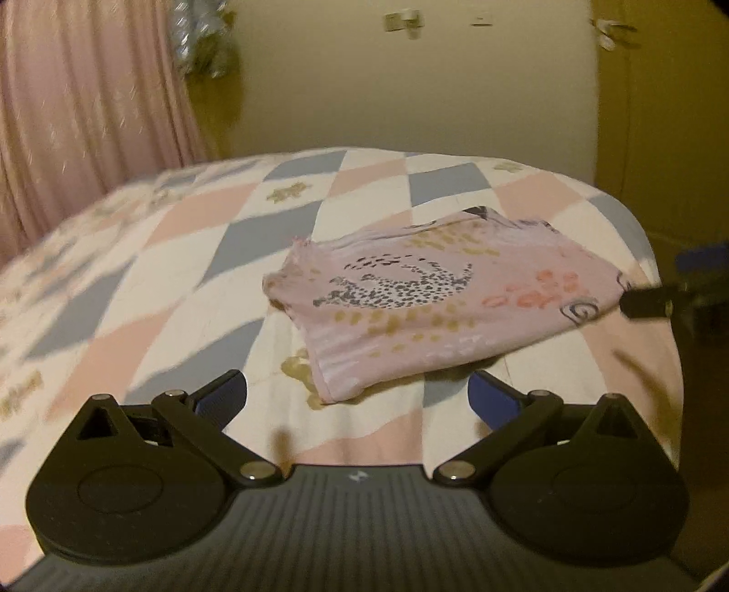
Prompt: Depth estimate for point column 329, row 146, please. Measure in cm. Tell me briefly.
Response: Somewhere near 172.0 centimeters.

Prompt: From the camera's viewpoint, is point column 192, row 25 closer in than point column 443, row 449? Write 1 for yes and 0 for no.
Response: 0

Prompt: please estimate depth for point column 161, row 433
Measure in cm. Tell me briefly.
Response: The camera is 8.0 centimeters from point column 161, row 433.

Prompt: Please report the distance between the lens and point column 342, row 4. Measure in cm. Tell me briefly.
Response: 119.7 centimeters from the camera.

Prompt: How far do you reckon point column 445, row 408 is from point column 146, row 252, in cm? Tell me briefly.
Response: About 40.4 centimeters, straight-line.

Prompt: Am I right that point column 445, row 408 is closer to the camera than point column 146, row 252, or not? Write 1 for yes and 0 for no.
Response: 1

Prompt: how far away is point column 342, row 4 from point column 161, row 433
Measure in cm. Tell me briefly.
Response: Approximately 181.8 centimeters.

